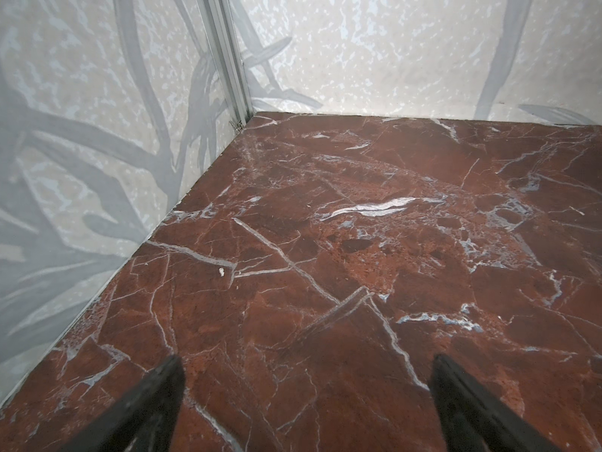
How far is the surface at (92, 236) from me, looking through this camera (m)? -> 0.277 m
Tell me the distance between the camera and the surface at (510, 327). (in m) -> 0.168 m
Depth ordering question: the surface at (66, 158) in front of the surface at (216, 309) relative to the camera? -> no
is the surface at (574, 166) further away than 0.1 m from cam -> yes
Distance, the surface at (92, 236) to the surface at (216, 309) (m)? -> 0.180 m
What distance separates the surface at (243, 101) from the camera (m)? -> 0.447 m
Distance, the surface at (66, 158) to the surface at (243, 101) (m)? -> 0.276 m
